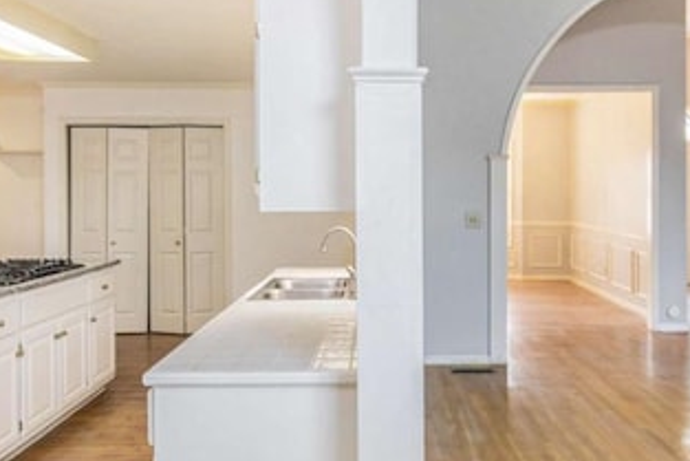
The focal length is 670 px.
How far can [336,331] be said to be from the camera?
2.37 meters

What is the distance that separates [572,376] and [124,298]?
4240 mm

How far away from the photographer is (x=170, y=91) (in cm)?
643

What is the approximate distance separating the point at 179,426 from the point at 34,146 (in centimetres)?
588

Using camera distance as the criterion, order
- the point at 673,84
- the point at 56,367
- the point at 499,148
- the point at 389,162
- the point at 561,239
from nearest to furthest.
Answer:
the point at 389,162
the point at 56,367
the point at 499,148
the point at 673,84
the point at 561,239

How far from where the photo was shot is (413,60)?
60.5 inches

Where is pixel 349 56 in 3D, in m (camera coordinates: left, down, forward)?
(-0.02, -0.51, 1.92)

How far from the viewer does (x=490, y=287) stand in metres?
4.99

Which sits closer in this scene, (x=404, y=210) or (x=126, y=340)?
(x=404, y=210)

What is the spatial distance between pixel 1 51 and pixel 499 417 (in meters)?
3.88

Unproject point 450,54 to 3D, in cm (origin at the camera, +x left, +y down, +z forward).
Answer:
(-79, -131, 486)

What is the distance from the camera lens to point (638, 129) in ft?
22.1

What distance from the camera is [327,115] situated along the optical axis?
1.93m

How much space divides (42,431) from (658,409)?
3.52m

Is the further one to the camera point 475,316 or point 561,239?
point 561,239

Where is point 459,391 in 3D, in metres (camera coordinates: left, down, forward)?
(-0.76, 1.05, 4.43)

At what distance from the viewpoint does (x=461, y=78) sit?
488cm

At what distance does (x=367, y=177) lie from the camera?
1.57 m

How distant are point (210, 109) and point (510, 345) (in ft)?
11.5

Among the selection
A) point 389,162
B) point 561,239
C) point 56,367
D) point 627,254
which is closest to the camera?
point 389,162

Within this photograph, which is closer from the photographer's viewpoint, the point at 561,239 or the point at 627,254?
the point at 627,254

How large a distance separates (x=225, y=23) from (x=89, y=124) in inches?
119

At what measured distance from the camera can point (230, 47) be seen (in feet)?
15.5
